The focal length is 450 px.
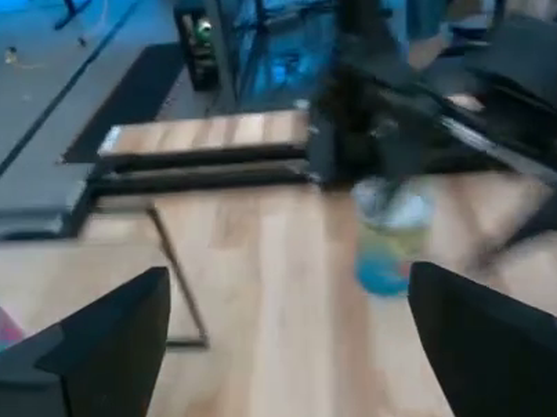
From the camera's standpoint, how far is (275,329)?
436mm

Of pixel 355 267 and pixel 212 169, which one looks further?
pixel 212 169

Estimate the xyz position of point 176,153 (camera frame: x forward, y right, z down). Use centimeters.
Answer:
(64.1, -14.9, -7.9)

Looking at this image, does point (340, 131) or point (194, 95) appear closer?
point (340, 131)

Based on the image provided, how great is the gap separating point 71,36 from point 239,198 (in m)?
3.745

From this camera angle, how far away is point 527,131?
0.260 meters

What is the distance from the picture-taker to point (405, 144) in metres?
0.296

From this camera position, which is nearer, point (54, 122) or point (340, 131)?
point (340, 131)

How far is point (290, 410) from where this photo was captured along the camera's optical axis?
37.6 cm

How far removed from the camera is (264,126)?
684mm

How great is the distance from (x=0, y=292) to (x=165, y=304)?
0.277 meters

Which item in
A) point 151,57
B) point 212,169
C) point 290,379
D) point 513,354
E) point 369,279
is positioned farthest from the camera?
point 151,57

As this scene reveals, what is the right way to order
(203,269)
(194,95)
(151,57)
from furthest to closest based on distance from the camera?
1. (151,57)
2. (194,95)
3. (203,269)

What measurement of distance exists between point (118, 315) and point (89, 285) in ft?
0.831

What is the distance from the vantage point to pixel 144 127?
73.2 centimetres

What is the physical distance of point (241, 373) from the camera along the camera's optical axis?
405 millimetres

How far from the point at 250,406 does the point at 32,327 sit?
19.2 cm

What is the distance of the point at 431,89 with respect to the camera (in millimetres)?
291

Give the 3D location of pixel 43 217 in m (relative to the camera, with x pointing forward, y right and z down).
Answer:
(0.560, -0.306, 0.012)

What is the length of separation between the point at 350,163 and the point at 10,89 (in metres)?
3.252

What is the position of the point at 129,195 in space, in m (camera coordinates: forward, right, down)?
(0.614, -0.210, -0.018)

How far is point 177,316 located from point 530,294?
342 millimetres

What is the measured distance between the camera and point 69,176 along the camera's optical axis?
84.05 inches
